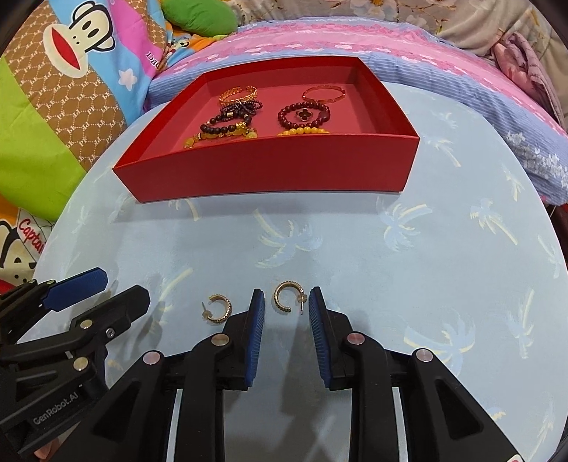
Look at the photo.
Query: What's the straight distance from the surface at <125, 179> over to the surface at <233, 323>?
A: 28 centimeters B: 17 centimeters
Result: B
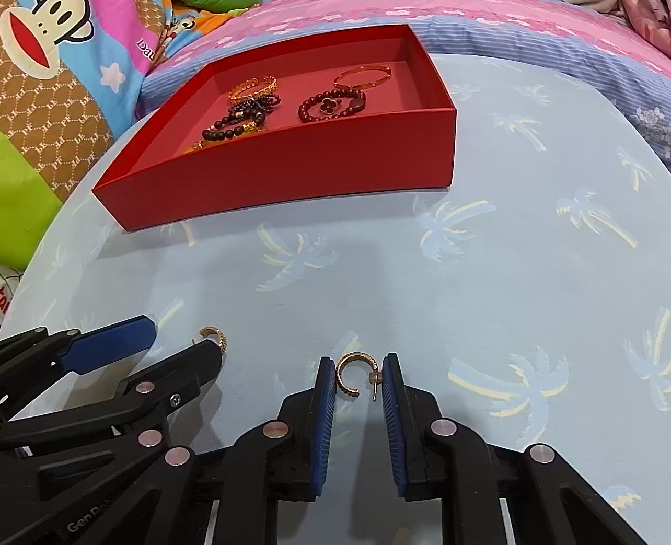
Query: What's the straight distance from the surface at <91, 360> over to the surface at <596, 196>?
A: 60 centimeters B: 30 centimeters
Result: B
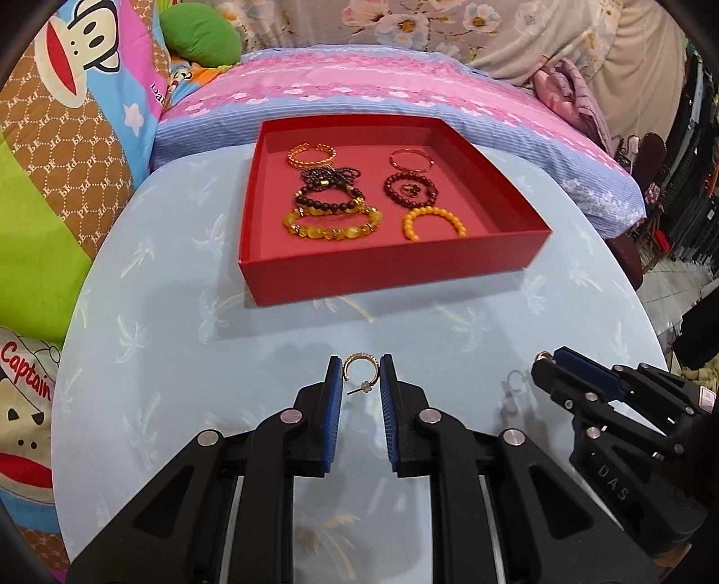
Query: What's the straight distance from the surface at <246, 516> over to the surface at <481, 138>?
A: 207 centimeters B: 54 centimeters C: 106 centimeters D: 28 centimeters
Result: B
